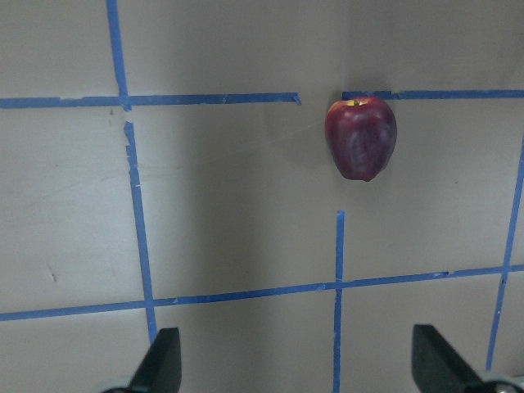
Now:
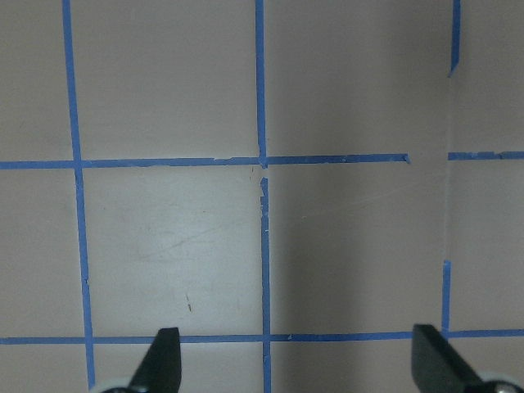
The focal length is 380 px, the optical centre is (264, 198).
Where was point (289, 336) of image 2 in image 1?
[175, 300]
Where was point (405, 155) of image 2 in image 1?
[295, 95]
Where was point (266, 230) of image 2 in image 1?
[137, 185]
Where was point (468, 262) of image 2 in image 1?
[362, 211]
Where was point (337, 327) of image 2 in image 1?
[226, 286]
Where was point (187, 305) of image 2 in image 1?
[50, 275]
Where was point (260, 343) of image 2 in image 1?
[143, 310]
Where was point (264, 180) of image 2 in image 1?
[129, 125]
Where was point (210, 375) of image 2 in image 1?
[87, 347]
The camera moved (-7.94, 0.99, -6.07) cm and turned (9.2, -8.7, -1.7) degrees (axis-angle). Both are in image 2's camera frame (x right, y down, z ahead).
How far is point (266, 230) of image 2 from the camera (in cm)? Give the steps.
Same point in image 1: (137, 185)
Lens distortion: small
Corrected for the turn = (137, 185) rotated by (-9.2, 8.7, 1.7) degrees = (198, 243)
Parallax in x = 198 - 266 = -68 px
Pixels from centre = 198 - 264 = -66 px
Depth = (focal length * move right - pixels from centre * move ahead) / parallax = (380 * (-7.94) - (-66) * (-6.07)) / (-68) = (-3017.2 - 400.62) / (-68) = -3417.82 / (-68) = 50.3 cm
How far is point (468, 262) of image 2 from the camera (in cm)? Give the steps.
Same point in image 1: (362, 211)
Lens distortion: small
Corrected for the turn = (362, 211) rotated by (-9.2, 8.7, 1.7) degrees = (428, 280)
Parallax in x = 428 - 468 = -40 px
Pixels from centre = 428 - 264 = 164 px
Depth = (focal length * move right - pixels from centre * move ahead) / parallax = (380 * (-7.94) - 164 * (-6.07)) / (-40) = (-3017.2 - (-995.48)) / (-40) = -2021.72 / (-40) = 50.5 cm
